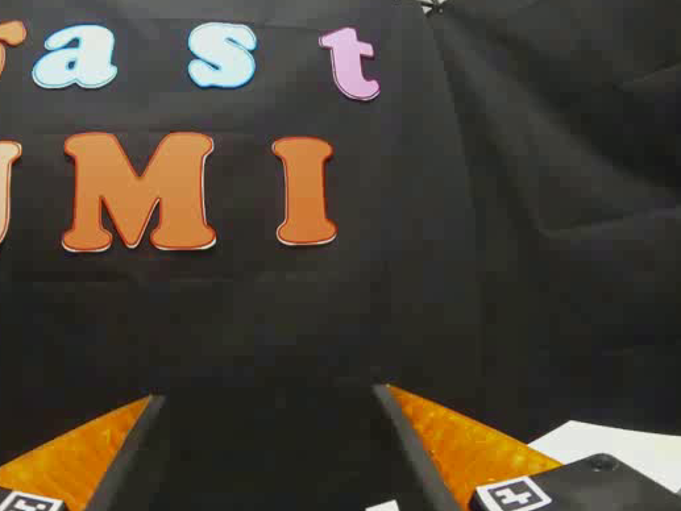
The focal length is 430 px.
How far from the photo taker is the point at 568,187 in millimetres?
1161

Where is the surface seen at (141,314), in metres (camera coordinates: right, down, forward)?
(-0.513, 0.185, 1.037)

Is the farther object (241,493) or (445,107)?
(445,107)

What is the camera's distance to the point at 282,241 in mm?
1189

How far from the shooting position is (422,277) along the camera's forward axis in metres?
1.334

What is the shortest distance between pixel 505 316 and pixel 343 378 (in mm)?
563

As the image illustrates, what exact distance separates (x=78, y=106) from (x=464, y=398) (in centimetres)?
160.1

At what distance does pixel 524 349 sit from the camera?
1.269 m

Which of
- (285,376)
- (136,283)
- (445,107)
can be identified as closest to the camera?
(136,283)

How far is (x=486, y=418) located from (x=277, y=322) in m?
0.861

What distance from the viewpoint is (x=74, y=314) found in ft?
3.186

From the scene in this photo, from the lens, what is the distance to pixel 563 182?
1.175 metres

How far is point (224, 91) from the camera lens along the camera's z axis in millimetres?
1154

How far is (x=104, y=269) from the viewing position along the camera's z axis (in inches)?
39.49

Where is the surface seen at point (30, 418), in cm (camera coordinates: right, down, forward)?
(-85.1, 56.6, 92.0)

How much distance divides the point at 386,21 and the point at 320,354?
1370mm

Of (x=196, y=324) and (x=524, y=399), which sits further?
(x=524, y=399)
